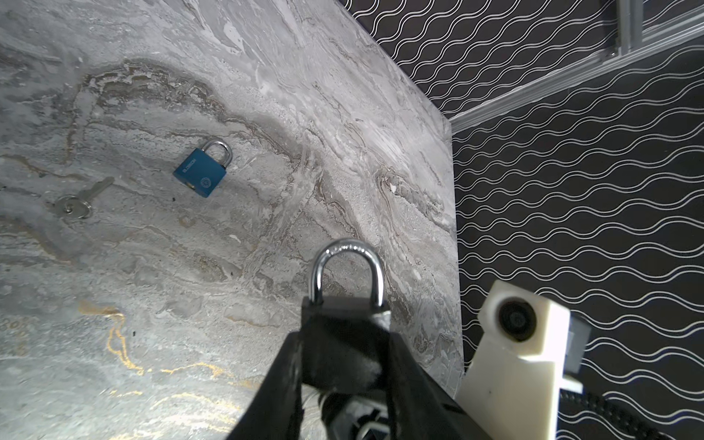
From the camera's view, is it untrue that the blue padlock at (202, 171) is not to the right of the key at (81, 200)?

yes

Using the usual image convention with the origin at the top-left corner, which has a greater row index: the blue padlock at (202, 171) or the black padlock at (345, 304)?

the black padlock

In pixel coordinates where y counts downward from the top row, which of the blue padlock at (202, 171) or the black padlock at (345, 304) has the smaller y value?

the blue padlock

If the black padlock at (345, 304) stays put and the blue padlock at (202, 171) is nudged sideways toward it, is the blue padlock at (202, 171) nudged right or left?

right

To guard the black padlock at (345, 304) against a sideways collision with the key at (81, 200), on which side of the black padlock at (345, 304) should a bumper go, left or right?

left

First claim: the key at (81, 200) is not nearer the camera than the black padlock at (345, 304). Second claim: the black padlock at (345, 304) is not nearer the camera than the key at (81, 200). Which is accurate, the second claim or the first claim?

the first claim

